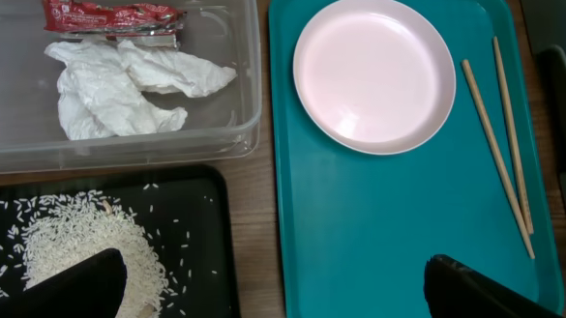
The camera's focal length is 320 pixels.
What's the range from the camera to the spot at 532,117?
39.1 centimeters
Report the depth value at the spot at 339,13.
36.4 centimeters
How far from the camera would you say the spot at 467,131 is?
37.5 centimeters
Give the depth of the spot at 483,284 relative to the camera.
7.4 centimeters
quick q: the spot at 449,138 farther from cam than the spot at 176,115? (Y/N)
Y
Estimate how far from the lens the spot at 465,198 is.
36.1 centimeters
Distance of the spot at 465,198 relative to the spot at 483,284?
33.1 centimeters
